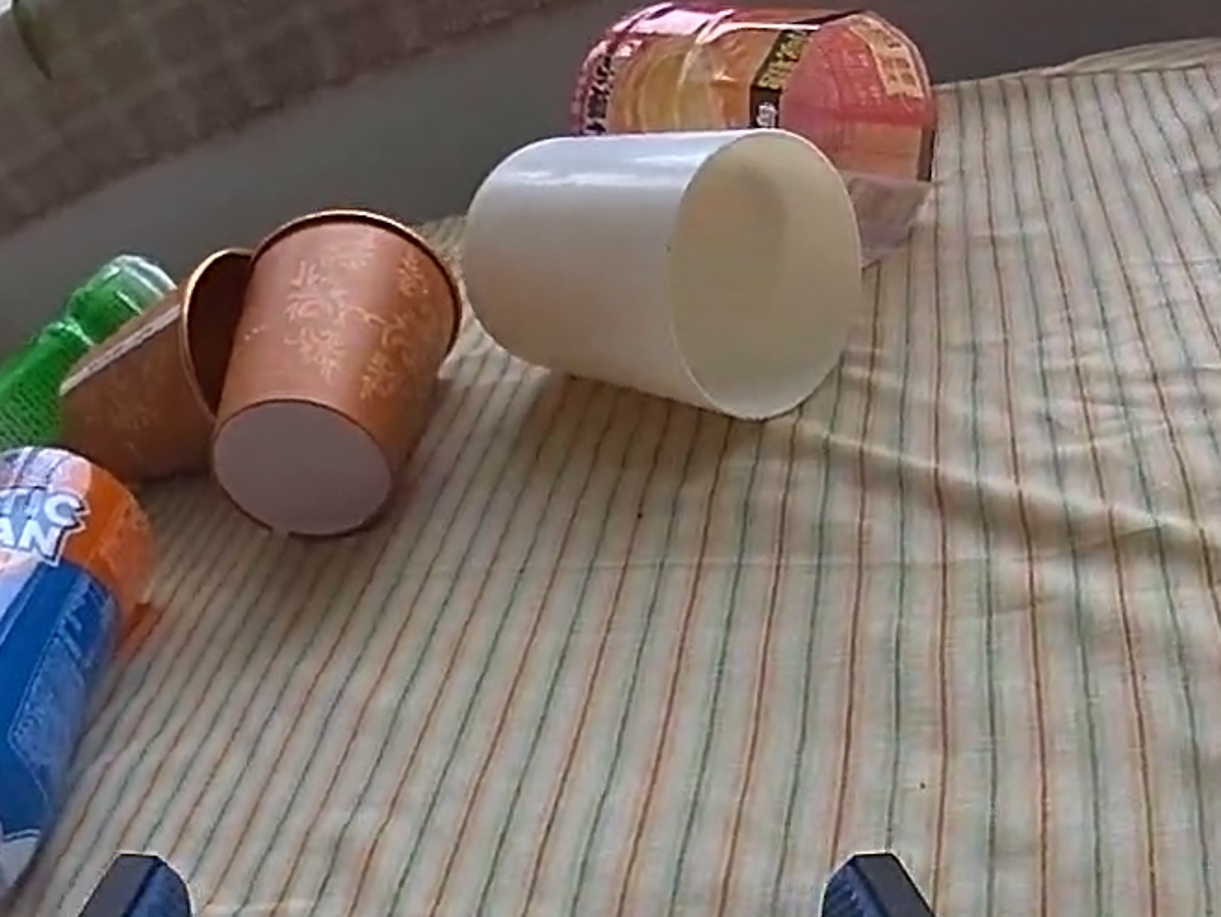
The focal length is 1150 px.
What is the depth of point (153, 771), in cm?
27.7
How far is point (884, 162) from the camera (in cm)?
32.5
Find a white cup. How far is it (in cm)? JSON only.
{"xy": [668, 264], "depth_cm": 25.2}
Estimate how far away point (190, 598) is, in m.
0.34
